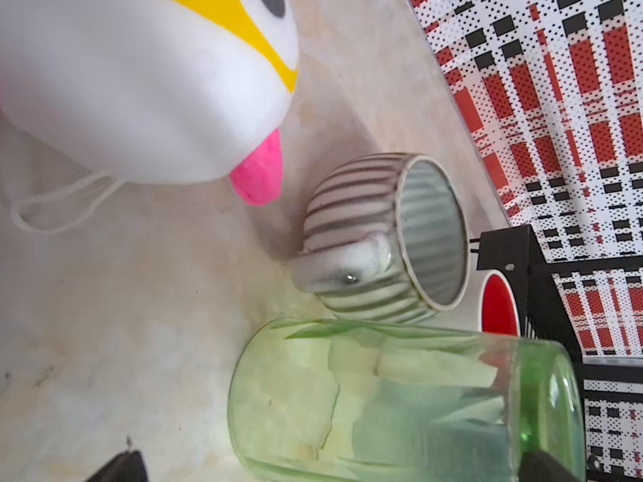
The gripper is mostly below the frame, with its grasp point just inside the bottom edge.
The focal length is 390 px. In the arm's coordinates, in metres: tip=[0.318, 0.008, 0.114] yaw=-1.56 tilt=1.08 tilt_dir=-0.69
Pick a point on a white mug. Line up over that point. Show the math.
White mug: at (383, 260)
Going straight down, the gripper lands at: (132, 432)
Offset right in the picture ≈ 0.077 m
Offset up in the picture ≈ 0.069 m
Picture right, in the arm's axes = (cos(yaw), sin(yaw)) = (cos(-1.56), sin(-1.56)) = (0.011, -1.000)
Picture up, in the arm's axes = (-sin(yaw), cos(yaw)) = (1.000, 0.011)
Move = offset right · picture right + offset up · picture up = 0.077 · (0.011, -1.000) + 0.069 · (1.000, 0.011) = (0.070, -0.076) m
Goal = tip + move = (0.318, 0.008) + (0.070, -0.076) = (0.388, -0.068) m
Distance to move = √(0.070² + (-0.076)²) = 0.103 m
Lined up to begin with (within 0.02 m)? 0.103 ≥ 0.02, so no
